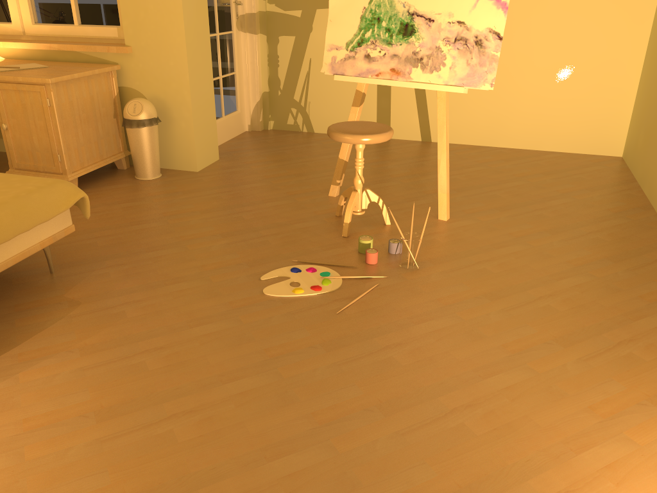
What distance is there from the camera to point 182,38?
3.71m

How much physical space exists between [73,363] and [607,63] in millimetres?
4181

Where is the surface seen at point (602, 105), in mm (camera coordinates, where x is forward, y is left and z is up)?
(4420, -2131, 1094)

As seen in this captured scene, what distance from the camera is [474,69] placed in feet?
9.77

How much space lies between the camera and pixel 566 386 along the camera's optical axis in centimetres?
192

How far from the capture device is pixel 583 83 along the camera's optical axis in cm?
440

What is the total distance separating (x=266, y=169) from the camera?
13.6ft

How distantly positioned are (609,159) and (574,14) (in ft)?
3.71

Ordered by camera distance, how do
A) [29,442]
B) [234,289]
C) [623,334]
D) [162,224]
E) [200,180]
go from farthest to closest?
[200,180], [162,224], [234,289], [623,334], [29,442]

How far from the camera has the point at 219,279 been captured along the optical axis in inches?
102

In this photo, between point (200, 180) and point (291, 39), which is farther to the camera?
point (291, 39)

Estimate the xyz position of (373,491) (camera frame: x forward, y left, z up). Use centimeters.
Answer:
(152, -12, -65)

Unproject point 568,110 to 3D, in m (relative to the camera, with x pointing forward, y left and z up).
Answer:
(4.51, -1.90, 1.08)

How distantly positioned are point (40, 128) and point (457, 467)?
124 inches

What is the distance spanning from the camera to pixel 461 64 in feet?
9.86

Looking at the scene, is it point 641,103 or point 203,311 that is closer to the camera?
point 203,311

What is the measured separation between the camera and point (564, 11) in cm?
424

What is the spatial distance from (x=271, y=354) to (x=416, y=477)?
0.73 meters

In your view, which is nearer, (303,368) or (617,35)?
(303,368)

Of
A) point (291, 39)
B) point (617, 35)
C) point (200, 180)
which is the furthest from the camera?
point (291, 39)

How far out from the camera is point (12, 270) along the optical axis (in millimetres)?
2664

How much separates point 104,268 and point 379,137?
1476 millimetres

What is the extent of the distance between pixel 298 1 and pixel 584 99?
8.04 feet
